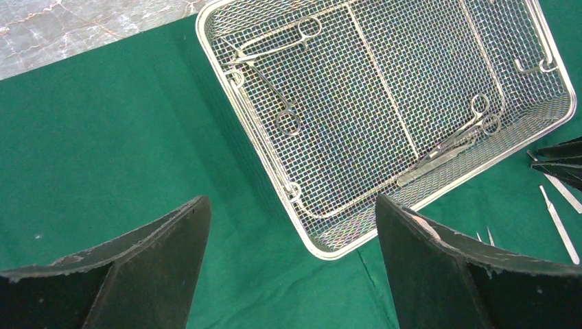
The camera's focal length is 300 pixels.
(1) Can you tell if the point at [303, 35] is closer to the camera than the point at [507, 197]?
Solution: Yep.
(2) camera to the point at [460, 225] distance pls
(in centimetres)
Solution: Roughly 37.0 centimeters.
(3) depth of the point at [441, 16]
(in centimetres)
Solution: Close to 37.1 centimeters.
